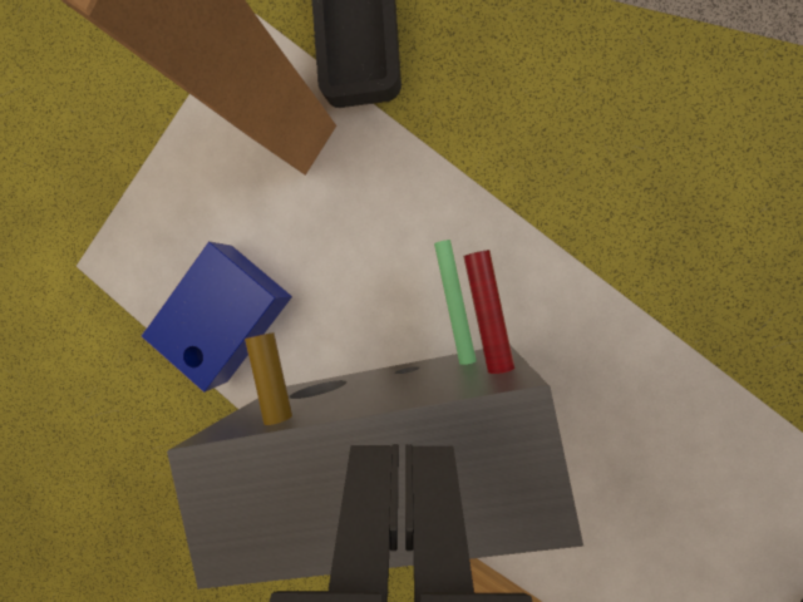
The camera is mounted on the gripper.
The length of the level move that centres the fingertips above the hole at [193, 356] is 0.151 meters.
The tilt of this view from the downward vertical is 8°.
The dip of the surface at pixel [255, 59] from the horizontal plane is 90°.
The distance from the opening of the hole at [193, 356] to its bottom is 0.014 meters.
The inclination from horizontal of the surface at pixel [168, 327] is 0°.
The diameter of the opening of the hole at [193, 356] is 0.015 meters.
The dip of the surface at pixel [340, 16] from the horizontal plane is 0°.
